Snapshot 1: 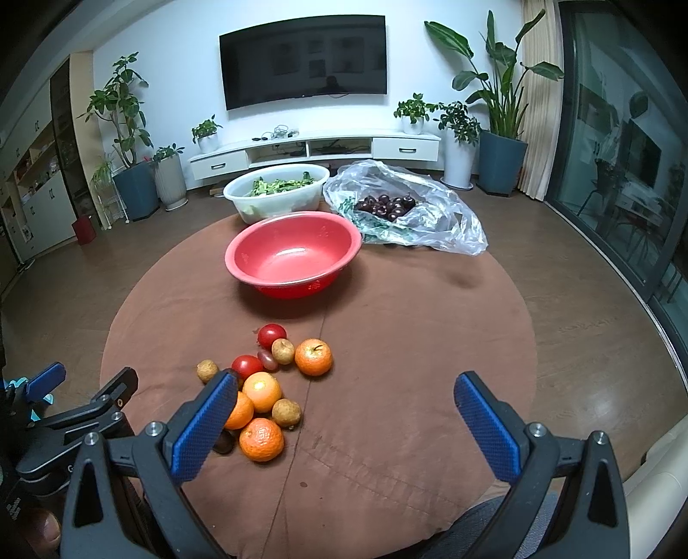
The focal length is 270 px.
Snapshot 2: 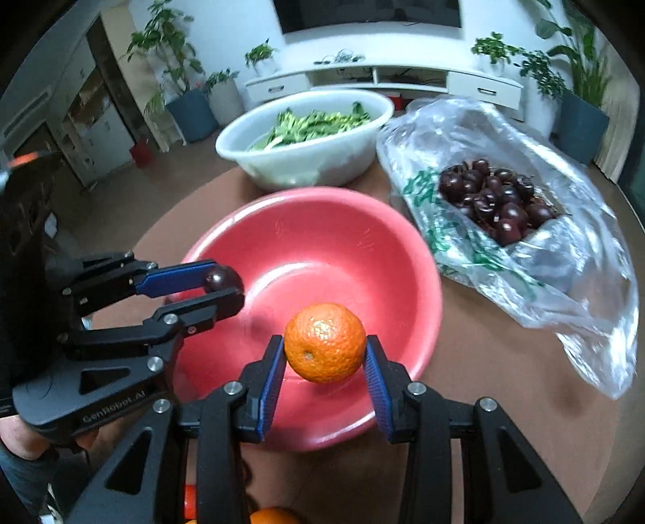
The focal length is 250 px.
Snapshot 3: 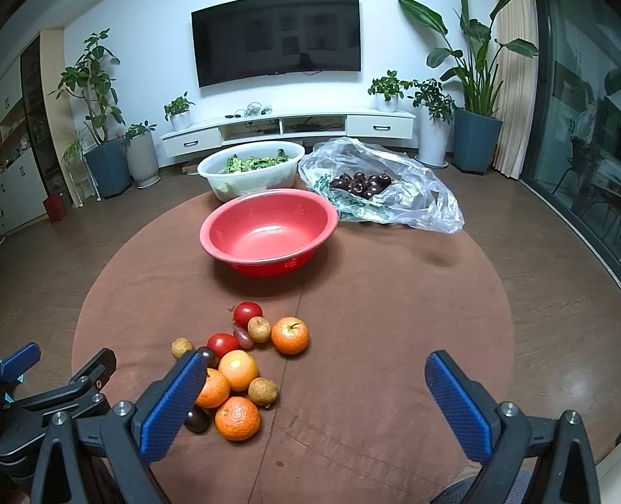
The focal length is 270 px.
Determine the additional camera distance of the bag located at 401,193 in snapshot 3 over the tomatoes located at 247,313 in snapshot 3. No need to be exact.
139 mm
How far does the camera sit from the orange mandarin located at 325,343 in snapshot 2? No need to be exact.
101 mm
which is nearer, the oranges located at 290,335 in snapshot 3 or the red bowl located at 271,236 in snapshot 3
The oranges
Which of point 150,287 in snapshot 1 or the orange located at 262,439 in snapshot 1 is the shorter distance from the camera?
The orange located at 262,439 in snapshot 1
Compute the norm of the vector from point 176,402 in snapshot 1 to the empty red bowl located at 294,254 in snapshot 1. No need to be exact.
292 mm
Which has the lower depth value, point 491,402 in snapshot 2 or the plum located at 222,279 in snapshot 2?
Point 491,402 in snapshot 2
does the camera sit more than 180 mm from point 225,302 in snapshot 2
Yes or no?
No
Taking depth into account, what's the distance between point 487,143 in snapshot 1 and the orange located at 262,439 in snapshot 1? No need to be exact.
2292 mm
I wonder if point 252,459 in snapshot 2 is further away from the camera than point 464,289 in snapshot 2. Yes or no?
No
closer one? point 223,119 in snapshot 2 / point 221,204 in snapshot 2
Point 221,204 in snapshot 2
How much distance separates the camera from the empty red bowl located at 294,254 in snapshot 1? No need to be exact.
431 mm
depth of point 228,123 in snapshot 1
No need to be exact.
1760 mm
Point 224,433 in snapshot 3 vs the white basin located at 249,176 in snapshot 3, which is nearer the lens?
Point 224,433 in snapshot 3
